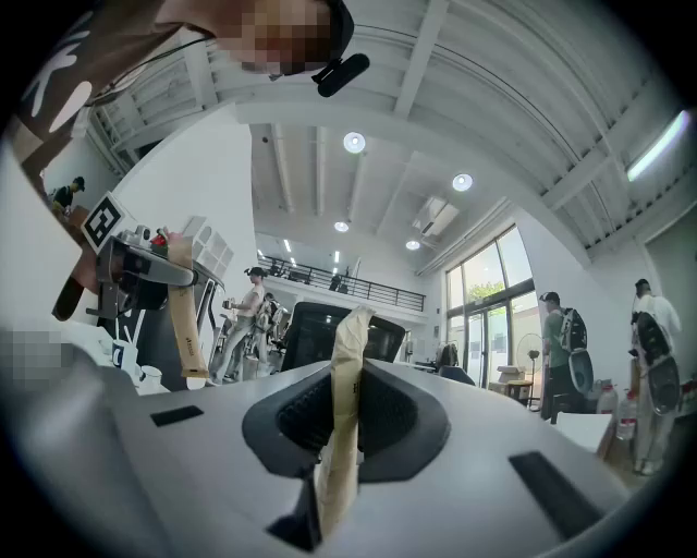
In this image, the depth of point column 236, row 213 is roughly 2.565 meters.
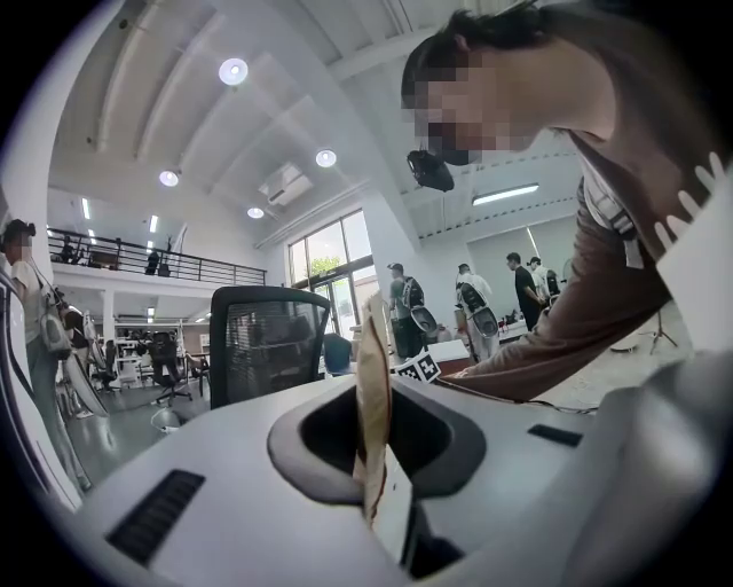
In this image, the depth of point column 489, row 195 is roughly 2.071 meters.
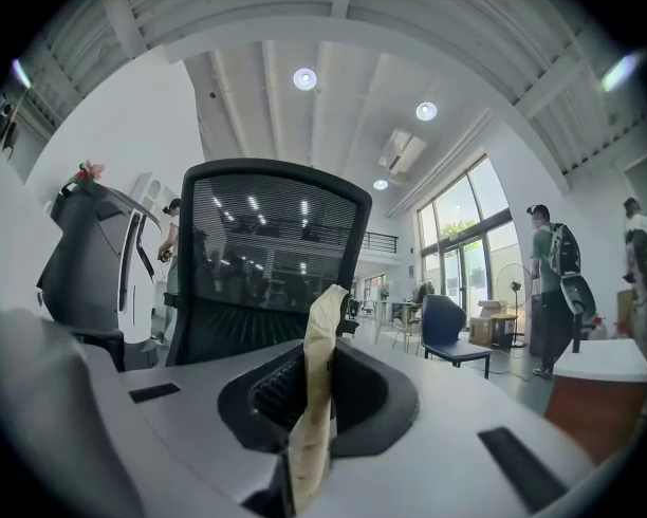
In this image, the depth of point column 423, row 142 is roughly 3.529 meters.
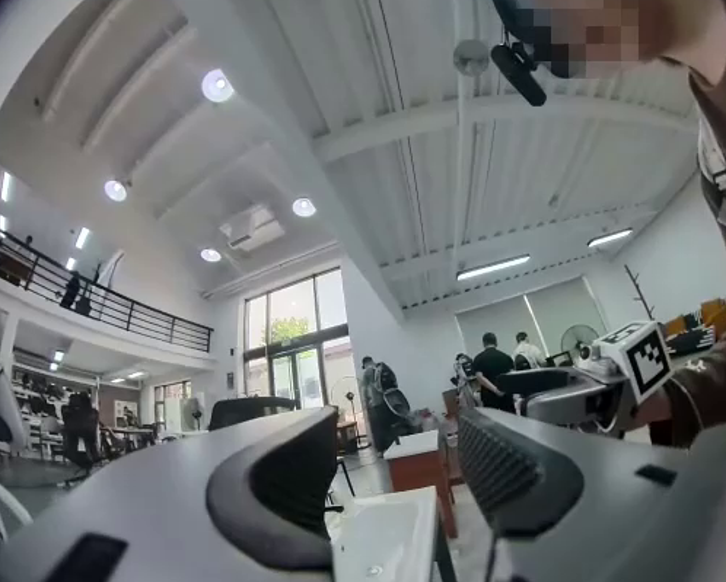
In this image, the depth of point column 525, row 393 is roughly 0.223 meters.
